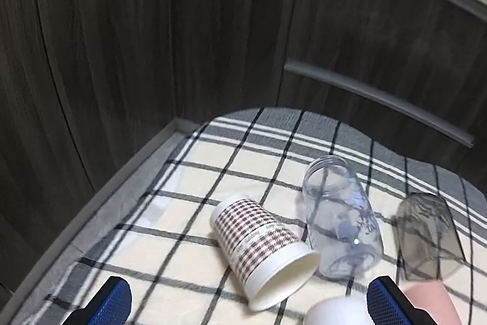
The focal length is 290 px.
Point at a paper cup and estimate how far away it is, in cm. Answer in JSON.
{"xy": [269, 260], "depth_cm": 21.3}
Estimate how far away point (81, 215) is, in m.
0.758
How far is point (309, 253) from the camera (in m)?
0.218
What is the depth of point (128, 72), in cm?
70.6
